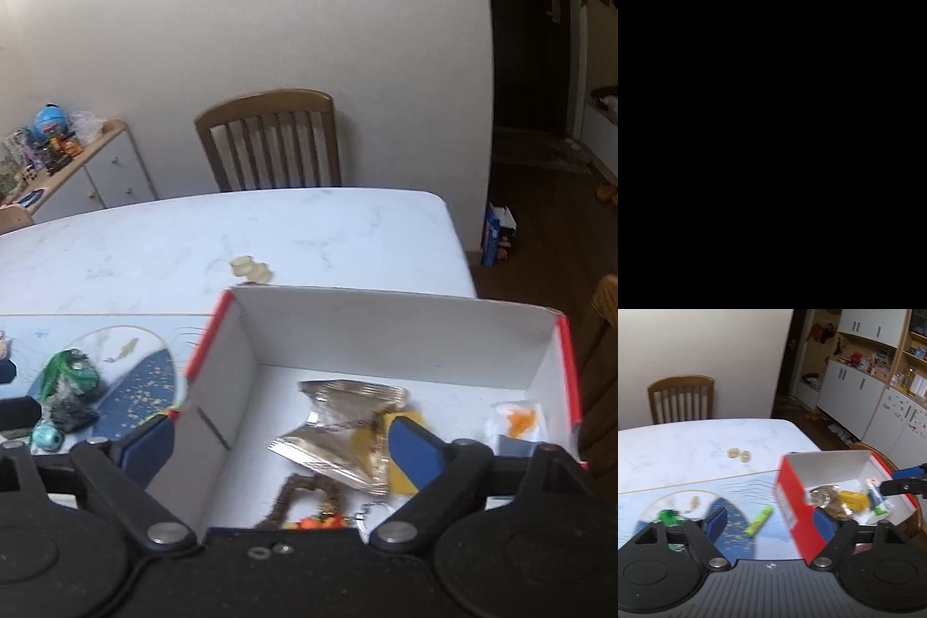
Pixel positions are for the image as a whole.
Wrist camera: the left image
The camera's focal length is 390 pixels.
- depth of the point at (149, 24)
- 945 millimeters
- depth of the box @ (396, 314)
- 304 millimeters
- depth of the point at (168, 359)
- 426 millimeters
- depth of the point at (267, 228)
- 576 millimeters
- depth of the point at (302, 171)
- 1249 millimeters
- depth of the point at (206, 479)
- 295 millimeters
